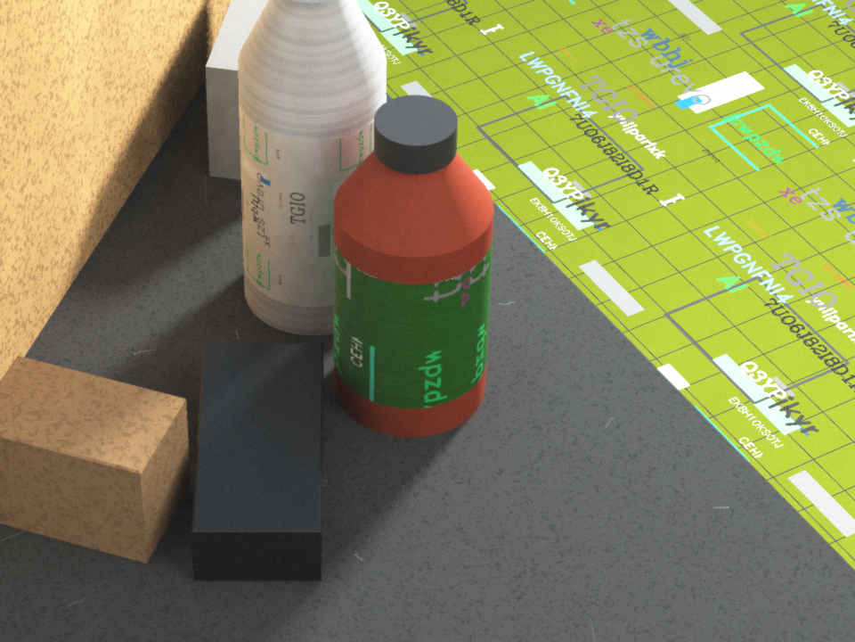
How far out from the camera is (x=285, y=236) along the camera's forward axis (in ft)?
3.45

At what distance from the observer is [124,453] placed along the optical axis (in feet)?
3.17

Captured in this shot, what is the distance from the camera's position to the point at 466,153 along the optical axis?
7.269 ft

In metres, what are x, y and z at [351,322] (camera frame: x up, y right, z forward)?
(-0.001, -0.028, 1.017)

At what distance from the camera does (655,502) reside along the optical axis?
101.9 cm

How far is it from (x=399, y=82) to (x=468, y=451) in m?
1.27

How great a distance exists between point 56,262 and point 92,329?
0.03 meters

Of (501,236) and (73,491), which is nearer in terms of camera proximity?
(73,491)

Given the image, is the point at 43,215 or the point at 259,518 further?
the point at 43,215

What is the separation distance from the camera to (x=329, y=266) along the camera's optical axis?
41.79 inches

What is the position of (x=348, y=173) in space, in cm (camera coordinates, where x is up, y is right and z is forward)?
(5.6, -3.0, 103.5)

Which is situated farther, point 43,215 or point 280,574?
point 43,215

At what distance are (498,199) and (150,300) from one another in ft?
3.58

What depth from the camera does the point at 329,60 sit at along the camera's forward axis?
1005 millimetres

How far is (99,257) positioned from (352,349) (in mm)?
145

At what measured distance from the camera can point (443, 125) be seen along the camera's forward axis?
977 millimetres

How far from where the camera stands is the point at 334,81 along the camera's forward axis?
1.01 meters

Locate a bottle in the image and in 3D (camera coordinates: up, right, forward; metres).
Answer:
(411, 276), at (0.016, -0.006, 0.989)
